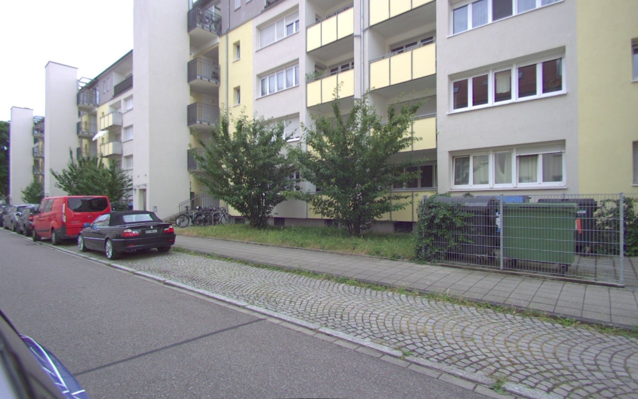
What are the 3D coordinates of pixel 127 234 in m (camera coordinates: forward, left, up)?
(9.38, 5.29, -1.00)

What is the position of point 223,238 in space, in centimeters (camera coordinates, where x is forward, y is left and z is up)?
(1279, 350, -150)

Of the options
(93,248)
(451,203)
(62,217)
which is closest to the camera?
(451,203)

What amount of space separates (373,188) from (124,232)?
7595 mm

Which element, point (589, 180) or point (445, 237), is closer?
point (445, 237)

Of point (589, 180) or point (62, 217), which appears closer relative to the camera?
point (589, 180)

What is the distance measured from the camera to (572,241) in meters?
5.91

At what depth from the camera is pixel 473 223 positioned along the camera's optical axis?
6927mm

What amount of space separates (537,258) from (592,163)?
540 cm

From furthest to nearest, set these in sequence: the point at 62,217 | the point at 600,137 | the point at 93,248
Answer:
the point at 62,217 → the point at 93,248 → the point at 600,137

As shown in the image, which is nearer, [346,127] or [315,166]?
[346,127]

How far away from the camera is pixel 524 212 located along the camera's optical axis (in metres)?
6.38

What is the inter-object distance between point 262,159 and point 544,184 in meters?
9.87

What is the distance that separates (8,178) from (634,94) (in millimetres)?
80773

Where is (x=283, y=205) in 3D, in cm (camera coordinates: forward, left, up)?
(1779, 164, -39)

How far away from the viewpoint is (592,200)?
25.3ft

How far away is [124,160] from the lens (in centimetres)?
3267

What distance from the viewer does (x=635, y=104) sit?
8.95 meters

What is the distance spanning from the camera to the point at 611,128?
30.5 ft

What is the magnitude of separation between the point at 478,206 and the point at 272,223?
43.1 feet

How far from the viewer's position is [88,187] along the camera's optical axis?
30.1 metres

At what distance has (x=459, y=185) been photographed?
12.2 meters

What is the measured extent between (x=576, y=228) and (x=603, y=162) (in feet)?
17.0
